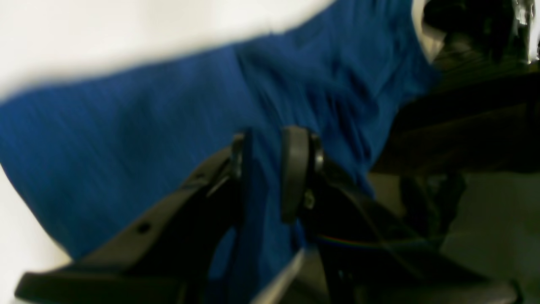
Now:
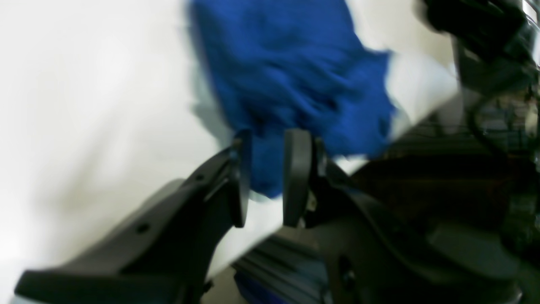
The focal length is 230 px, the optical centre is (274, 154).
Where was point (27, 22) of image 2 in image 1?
out of view
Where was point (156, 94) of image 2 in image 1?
[17, 262]
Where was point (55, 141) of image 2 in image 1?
out of view
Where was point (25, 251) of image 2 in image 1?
out of view
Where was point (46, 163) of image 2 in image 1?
out of view
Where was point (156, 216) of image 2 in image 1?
on the gripper
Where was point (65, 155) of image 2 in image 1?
out of view
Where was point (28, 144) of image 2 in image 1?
out of view
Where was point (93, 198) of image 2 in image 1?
out of view
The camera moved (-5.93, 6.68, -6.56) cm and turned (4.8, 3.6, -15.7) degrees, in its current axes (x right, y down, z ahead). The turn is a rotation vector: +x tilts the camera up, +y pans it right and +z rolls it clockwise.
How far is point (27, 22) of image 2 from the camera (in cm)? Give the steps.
Same point in image 1: out of view, so can't triangulate
Depth by eye: about 12.1 cm
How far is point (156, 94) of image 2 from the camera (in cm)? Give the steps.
Same point in image 1: (17, 262)
Lens distortion: too large to triangulate
Depth by eye: about 16.3 cm
